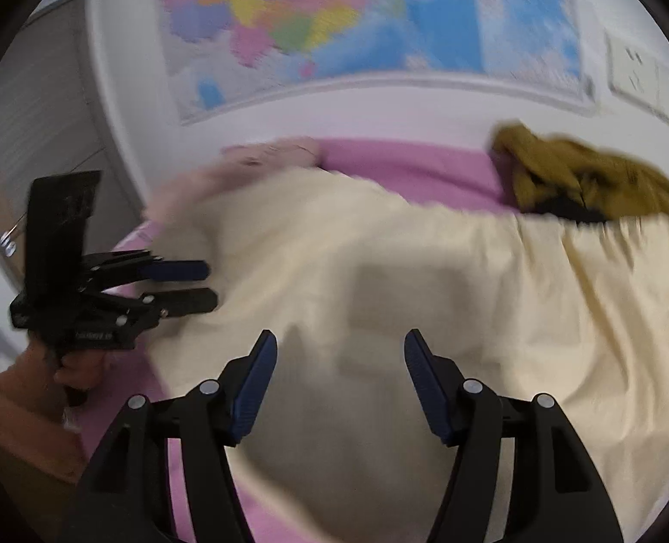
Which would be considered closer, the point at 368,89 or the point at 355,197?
the point at 355,197

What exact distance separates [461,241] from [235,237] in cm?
19.2

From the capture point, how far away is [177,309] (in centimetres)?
14.7

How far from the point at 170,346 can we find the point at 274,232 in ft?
0.42

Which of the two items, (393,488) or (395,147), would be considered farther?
(395,147)

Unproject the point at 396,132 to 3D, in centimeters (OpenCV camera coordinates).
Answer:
(9.1, -20.6, 34.1)

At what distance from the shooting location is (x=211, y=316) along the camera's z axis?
18.0cm

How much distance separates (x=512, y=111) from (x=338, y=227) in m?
0.27

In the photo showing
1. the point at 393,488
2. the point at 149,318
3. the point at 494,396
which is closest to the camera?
the point at 494,396

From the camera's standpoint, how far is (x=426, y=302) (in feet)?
0.50

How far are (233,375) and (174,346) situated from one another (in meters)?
0.12

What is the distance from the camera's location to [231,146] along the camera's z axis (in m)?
0.54

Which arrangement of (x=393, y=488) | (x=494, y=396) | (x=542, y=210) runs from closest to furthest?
(x=494, y=396) < (x=393, y=488) < (x=542, y=210)

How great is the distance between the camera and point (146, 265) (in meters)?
0.18

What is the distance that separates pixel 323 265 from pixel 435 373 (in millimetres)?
121

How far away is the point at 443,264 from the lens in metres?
0.16

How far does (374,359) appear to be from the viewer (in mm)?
139

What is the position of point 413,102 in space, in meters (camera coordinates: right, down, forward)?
(0.107, -0.232, 0.293)

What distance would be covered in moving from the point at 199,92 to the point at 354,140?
428 millimetres

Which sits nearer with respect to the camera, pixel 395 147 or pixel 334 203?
pixel 334 203

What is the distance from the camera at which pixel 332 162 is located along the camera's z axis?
0.42 m

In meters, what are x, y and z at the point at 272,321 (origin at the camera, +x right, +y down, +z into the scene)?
(-0.041, 0.033, 0.168)

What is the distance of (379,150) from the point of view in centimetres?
36.8
